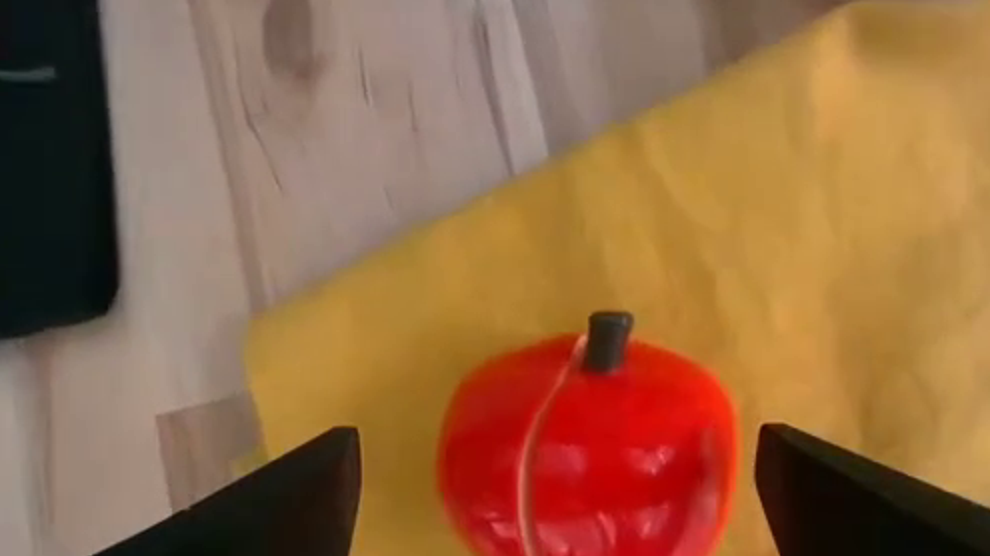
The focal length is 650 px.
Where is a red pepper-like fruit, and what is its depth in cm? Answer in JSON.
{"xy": [583, 487], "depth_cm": 11.2}
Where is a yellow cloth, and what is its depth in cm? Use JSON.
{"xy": [853, 241], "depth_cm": 14.3}
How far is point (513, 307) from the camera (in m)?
0.15
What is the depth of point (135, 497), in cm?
19.4
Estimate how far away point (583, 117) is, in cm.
16.8
